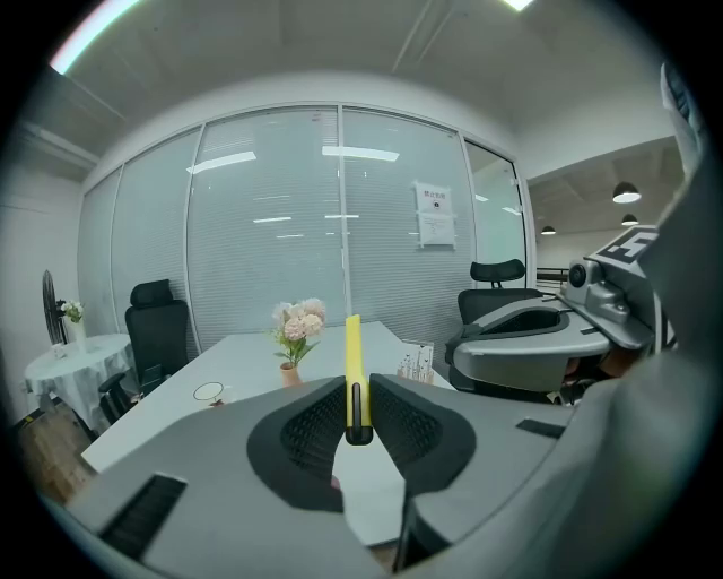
depth of the knife seen at <353, 362>
Answer in cm. No need to be exact. Just the number.
13

Pixel <236, 233> and pixel <425, 331>: which is further from the camera?
pixel <425, 331>

i need the depth for pixel <436, 221>
Answer in cm. No need to be exact. Just the number.
117

